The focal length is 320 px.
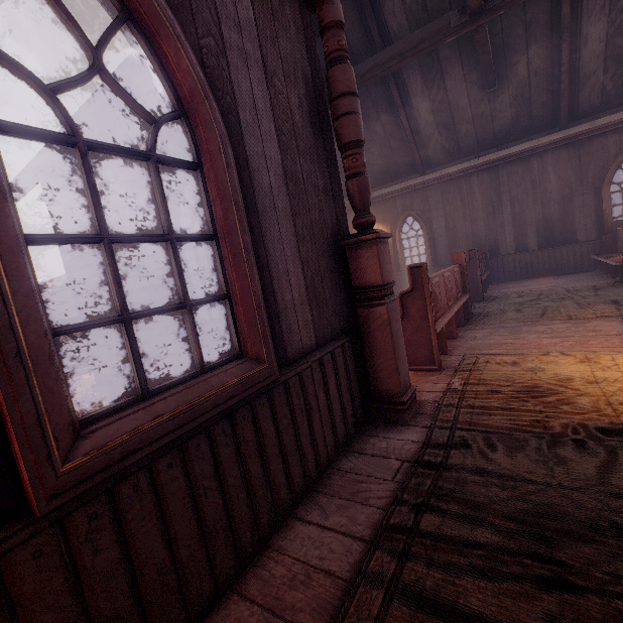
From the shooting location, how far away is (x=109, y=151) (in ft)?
4.43

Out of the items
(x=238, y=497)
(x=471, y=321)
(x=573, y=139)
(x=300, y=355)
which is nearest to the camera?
(x=238, y=497)

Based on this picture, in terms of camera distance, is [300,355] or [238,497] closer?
[238,497]

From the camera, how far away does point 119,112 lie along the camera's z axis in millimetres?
4489

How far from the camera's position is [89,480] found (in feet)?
3.59

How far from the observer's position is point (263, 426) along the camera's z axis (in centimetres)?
187

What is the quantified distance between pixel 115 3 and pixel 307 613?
9.26 ft

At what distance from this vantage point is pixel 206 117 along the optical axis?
1.70m

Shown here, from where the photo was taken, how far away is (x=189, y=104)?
166cm

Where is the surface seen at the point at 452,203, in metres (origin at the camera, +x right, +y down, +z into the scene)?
(4.93, -3.80, 11.40)

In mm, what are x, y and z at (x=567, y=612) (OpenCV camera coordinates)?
(942, 1110, 1191)

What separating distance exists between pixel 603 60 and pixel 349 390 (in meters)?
11.2

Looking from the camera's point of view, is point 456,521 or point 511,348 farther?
point 511,348

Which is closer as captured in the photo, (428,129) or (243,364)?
(243,364)

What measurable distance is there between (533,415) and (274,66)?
3292 mm

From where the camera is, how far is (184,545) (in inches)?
55.1

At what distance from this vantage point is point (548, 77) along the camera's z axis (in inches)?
342

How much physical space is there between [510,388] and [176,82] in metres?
3.48

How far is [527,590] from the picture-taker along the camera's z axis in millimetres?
1290

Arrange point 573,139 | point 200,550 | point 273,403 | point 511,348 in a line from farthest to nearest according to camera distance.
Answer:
1. point 573,139
2. point 511,348
3. point 273,403
4. point 200,550

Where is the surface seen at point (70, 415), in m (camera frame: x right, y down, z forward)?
(-0.83, 0.36, 1.09)

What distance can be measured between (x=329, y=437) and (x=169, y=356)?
351 centimetres

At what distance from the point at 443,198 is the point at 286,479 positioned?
1181 centimetres
